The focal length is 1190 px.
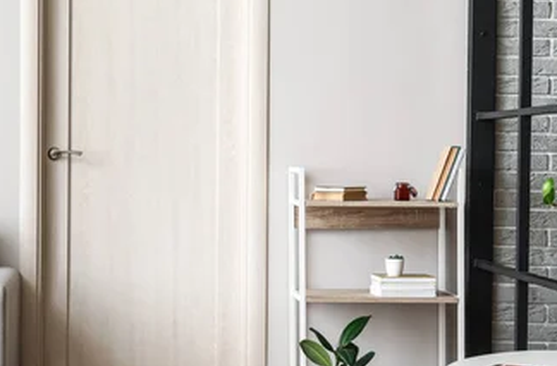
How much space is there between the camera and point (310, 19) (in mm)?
4647

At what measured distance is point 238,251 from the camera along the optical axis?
471 centimetres

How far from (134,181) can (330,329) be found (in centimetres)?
97

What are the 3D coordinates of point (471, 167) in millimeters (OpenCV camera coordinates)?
(737, -59, 4603)

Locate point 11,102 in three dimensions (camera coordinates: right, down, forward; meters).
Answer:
(-1.04, -0.32, 4.57)

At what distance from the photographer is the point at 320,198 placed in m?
4.45

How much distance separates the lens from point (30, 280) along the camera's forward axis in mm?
4579

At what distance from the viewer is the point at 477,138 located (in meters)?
4.62

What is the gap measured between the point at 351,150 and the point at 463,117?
18.1 inches

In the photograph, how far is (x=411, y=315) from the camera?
4.70 meters

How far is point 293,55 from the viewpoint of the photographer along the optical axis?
464cm

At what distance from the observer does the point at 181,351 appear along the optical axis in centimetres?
470

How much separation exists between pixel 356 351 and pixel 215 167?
3.08 feet

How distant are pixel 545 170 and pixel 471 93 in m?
0.42

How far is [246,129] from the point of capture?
4674mm

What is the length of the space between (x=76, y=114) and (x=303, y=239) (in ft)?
3.40

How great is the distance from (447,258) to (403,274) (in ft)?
0.90

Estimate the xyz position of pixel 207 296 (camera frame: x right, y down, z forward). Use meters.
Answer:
(-0.28, 0.45, 4.71)
